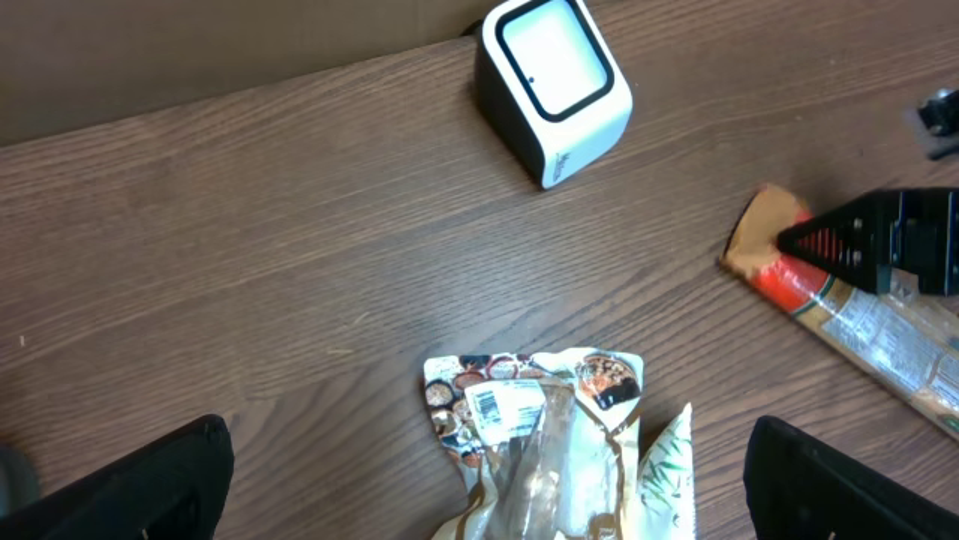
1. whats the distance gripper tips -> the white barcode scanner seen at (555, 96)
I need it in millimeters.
306 millimeters
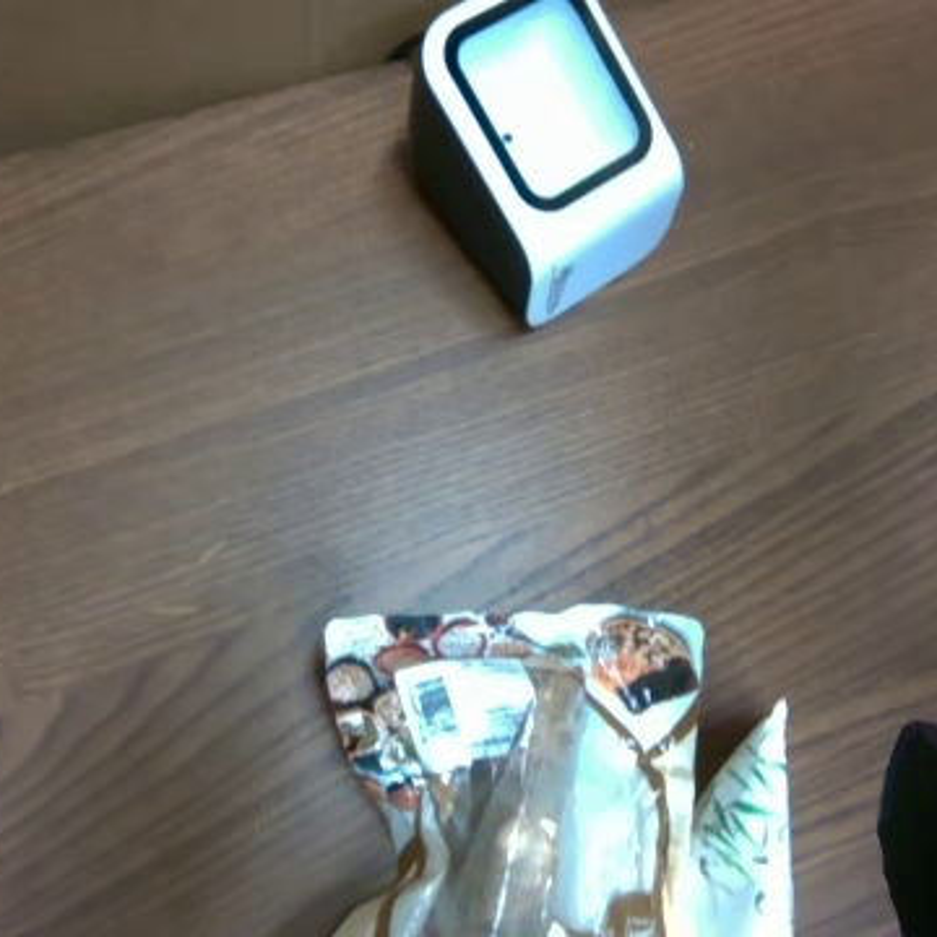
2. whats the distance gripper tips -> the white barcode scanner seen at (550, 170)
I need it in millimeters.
305 millimeters
